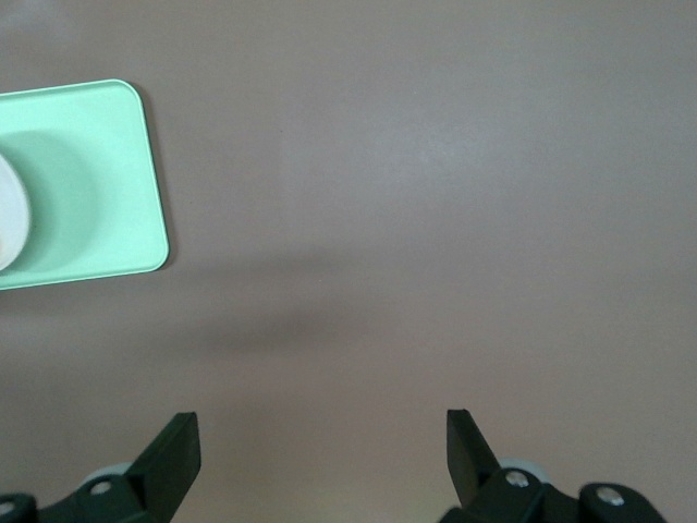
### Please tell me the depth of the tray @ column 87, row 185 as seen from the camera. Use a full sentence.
The range from the camera to the tray @ column 87, row 185 is 59.2 cm.

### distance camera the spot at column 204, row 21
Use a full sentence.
From where the picture was taken, the spot at column 204, row 21 is about 55.7 cm away.

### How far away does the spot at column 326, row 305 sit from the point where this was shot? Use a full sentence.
The distance from the camera to the spot at column 326, row 305 comes out to 61.4 cm.

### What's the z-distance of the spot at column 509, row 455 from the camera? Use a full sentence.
The spot at column 509, row 455 lies at roughly 64.2 cm from the camera.

